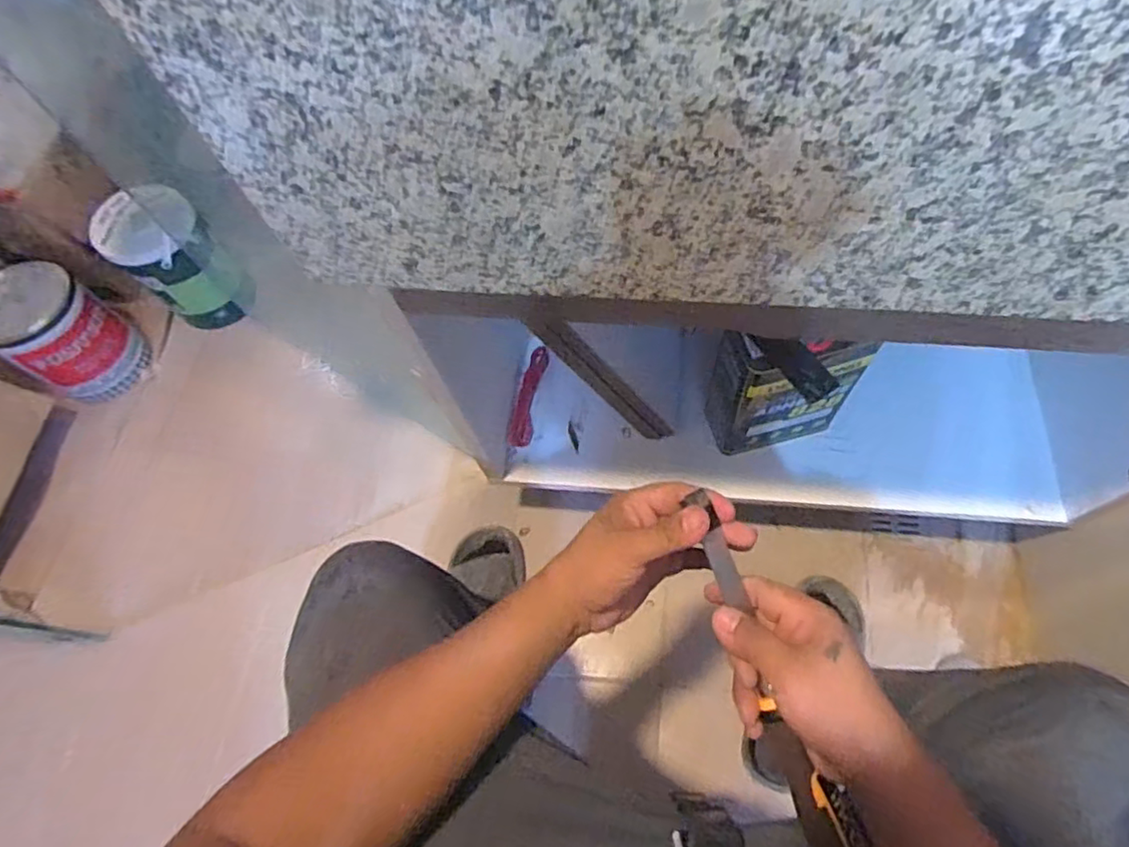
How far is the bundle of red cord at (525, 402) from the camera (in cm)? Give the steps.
Opposite edges: (540, 344), (515, 450)
Real size ≈ 16.0 cm
Apparent size = √((540 − 515)² + (450 − 344)²) = 109 px
Focal length ≈ 640 px
Distance = focal length × real size ÷ apparent size = 640 × 16.0 ÷ 109 = 93.9 cm
